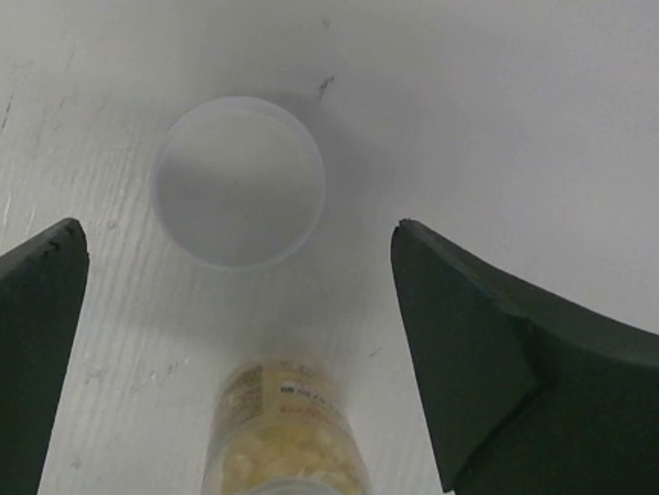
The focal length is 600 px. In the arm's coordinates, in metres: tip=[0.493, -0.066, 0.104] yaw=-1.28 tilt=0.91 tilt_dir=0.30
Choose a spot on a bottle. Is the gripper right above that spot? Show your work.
Bottle: at (290, 456)
Going straight down, the gripper lands at: (240, 231)
Gap right in the image ≈ 0.014 m
Gap up in the image ≈ -0.062 m
Image right, in the arm's axes = (cos(yaw), sin(yaw)) = (cos(-1.28), sin(-1.28)) = (0.287, -0.958)
Image up, in the arm's axes = (-sin(yaw), cos(yaw)) = (0.958, 0.287)
Move = gap right × image right + gap up × image up = 0.014 × (0.287, -0.958) + (-0.062) × (0.958, 0.287) = (-0.055, -0.031) m
Target = tip + move = (0.493, -0.066) + (-0.055, -0.031) = (0.438, -0.097) m
Length of the move = √((-0.055)² + (-0.031)²) = 0.063 m
Lined up (within 0.02 m)? 0.063 ≥ 0.02, so no
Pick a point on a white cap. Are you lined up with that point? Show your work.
White cap: at (240, 181)
Going straight down, the gripper lands at: (240, 231)
Gap right in the image ≈ 0.001 m
Gap up in the image ≈ 0.012 m
Image right, in the arm's axes = (cos(yaw), sin(yaw)) = (cos(-1.28), sin(-1.28)) = (0.287, -0.958)
Image up, in the arm's axes = (-sin(yaw), cos(yaw)) = (0.958, 0.287)
Move = gap right × image right + gap up × image up = 0.001 × (0.287, -0.958) + 0.012 × (0.958, 0.287) = (0.012, 0.002) m
Target = tip + move = (0.493, -0.066) + (0.012, 0.002) = (0.505, -0.064) m
Length of the move = √(0.012² + 0.002²) = 0.012 m
Lined up (within 0.02 m)? 0.012 < 0.02, so yes
